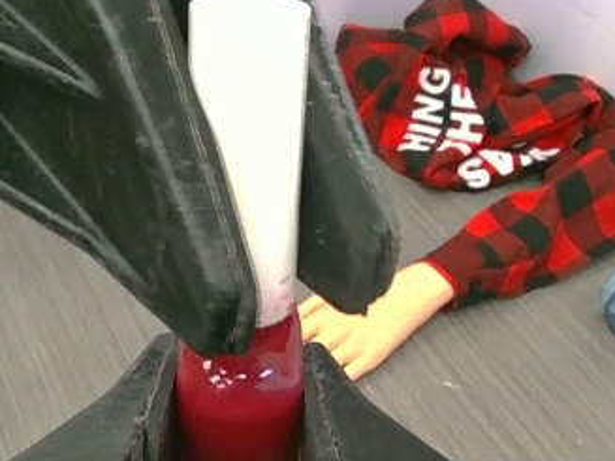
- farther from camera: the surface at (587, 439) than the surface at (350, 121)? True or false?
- True
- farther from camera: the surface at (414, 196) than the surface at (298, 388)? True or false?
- True
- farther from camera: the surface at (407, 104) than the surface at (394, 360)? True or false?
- True
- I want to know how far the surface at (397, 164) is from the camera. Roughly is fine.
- 81 cm
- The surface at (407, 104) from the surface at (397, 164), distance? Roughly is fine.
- 7 cm
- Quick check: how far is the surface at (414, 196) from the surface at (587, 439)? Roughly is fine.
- 30 cm
